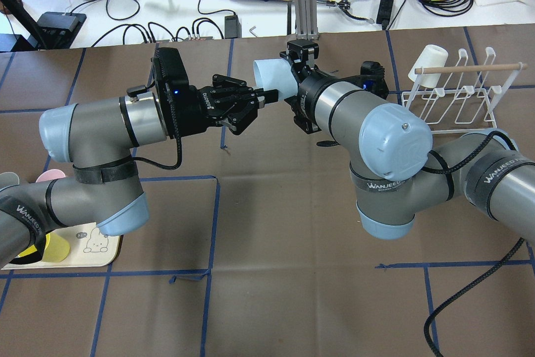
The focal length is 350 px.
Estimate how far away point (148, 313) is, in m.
0.767
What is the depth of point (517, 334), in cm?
71.3
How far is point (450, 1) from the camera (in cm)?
121.4
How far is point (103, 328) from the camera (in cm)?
75.9
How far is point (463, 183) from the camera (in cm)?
43.7
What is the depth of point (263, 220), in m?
0.838
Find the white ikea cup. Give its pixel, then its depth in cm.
(432, 56), 81.9 cm
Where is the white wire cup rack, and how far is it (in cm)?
(466, 99), 94.9 cm
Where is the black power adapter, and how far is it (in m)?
(232, 26), 1.209 m
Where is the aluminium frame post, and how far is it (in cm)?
(306, 29), 103.4 cm
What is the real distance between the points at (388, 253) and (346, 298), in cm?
14.1
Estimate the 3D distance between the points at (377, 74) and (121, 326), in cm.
74.2
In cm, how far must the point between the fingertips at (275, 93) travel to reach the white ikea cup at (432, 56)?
44.8
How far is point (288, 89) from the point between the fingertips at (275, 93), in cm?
2.4
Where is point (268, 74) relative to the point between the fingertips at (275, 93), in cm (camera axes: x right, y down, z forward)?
-1.0, -2.7, -1.7
